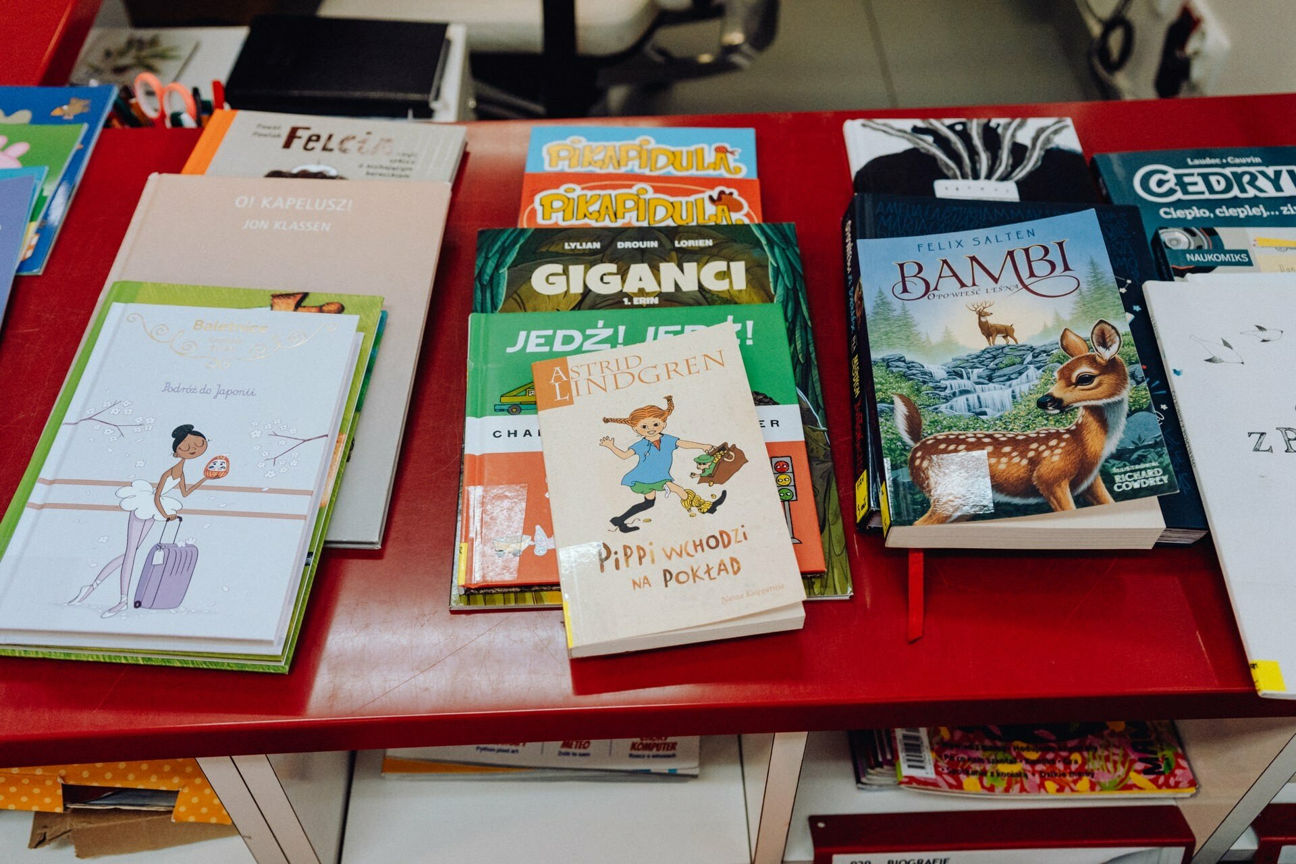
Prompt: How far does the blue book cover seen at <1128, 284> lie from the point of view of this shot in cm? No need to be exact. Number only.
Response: 77

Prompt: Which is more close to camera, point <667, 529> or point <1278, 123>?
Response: point <667, 529>

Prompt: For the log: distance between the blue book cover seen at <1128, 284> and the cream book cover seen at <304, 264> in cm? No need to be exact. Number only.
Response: 53

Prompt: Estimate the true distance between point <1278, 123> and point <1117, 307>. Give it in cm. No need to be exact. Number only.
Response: 29

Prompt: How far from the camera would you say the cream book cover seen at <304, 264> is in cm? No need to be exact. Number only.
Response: 80

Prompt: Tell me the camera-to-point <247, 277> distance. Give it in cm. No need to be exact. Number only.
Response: 79

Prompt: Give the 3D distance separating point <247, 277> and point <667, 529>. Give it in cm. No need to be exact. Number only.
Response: 33

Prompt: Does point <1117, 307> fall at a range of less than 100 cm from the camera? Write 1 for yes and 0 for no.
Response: 1

